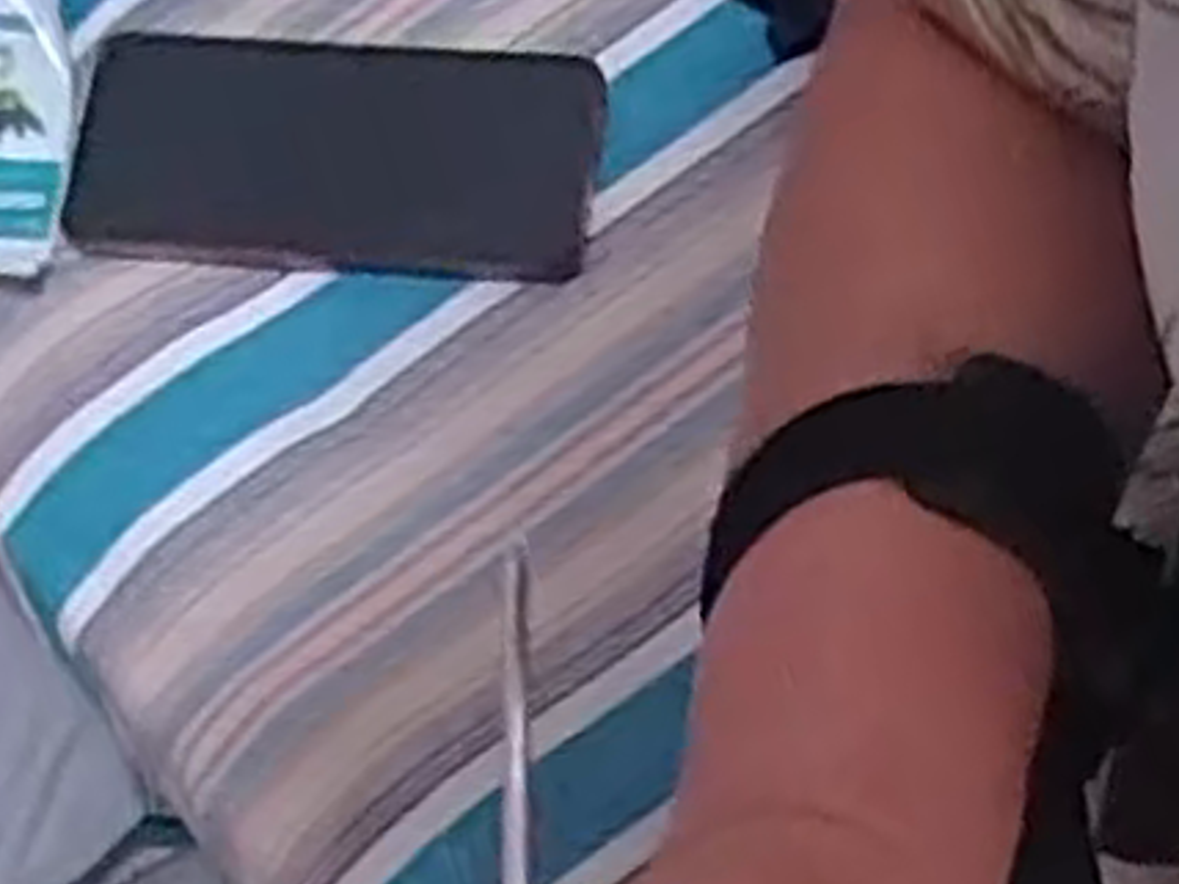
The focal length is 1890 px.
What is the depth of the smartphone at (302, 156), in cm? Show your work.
Edge pixels: (76, 143), (598, 173)
Real span parallel to the image plane ≈ 16.7 cm
Span in the image = √((598 − 76)² + (173 − 143)²) = 523 px
Distance from the camera = focal length × real span ÷ span in the image = 1890 × 16.7 ÷ 523 = 60.3 cm
